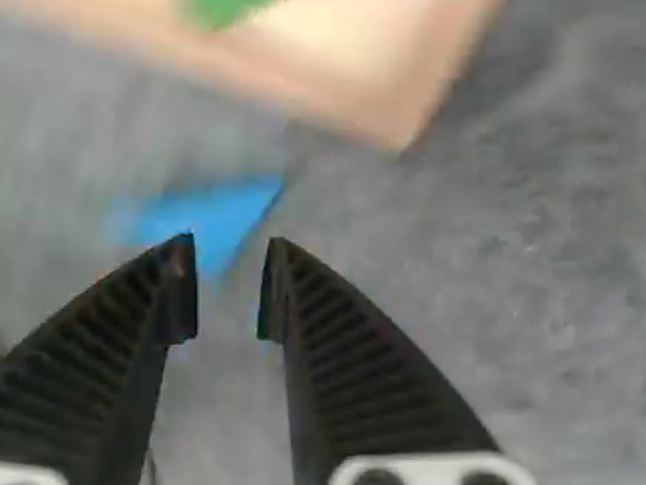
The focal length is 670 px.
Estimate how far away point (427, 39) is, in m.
0.155
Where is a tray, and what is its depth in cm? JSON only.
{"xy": [357, 54], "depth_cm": 16.0}
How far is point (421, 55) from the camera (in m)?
0.157
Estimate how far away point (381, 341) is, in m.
0.100
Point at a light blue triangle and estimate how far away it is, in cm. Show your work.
Pixel: (207, 214)
Endpoints: (196, 189), (213, 278)
Span in pixels = √((213 − 196)² + (278 − 189)²) = 91 px
Physical span ≈ 2.6 cm
Distance from the camera = focal length × physical span ÷ span in pixels = 670 × 2.6 ÷ 91 = 19.1 cm
